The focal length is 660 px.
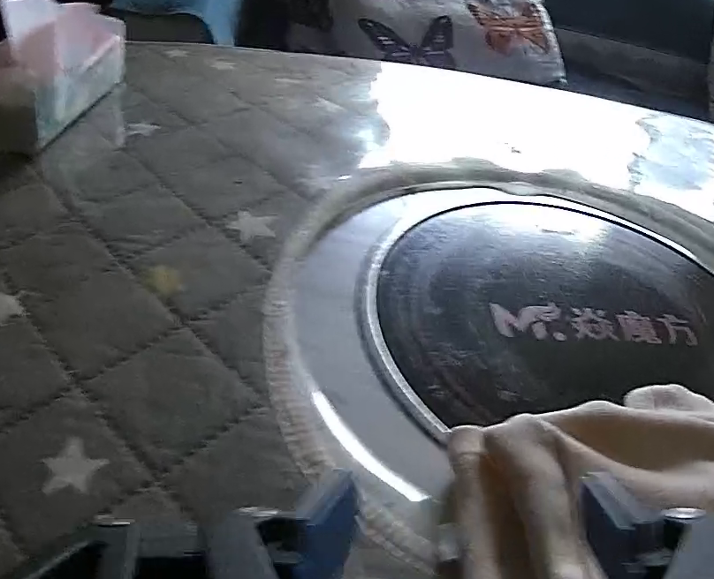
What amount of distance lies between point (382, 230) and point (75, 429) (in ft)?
0.637

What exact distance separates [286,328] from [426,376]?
0.063 meters

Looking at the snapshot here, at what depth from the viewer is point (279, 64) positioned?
0.533 m

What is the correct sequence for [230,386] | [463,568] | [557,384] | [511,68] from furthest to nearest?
[511,68]
[557,384]
[230,386]
[463,568]

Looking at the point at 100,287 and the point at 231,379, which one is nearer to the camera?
the point at 231,379

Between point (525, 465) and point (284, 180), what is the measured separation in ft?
0.766

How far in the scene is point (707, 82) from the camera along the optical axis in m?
1.780

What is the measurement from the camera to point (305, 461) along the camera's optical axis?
0.226 m

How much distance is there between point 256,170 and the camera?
0.385 m

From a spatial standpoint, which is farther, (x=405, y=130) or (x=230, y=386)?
(x=405, y=130)

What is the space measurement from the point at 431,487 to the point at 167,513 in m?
0.093

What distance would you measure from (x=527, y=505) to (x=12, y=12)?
1.274ft

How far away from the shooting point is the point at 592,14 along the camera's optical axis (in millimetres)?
1736

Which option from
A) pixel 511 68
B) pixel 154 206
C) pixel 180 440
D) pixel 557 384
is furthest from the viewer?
pixel 511 68

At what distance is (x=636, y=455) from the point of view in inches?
8.74

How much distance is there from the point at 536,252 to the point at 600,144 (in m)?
0.196

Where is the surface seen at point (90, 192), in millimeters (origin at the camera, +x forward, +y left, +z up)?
(346, 151, 55)

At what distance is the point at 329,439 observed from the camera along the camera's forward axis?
237mm

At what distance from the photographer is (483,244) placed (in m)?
0.356

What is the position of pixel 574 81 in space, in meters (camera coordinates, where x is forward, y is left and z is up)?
(1.661, -0.576, 0.577)

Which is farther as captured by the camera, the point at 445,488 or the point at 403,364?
the point at 403,364

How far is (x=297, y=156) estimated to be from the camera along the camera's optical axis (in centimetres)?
40.5

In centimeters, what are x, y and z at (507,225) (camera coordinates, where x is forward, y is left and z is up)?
(37.6, -8.7, 3.8)
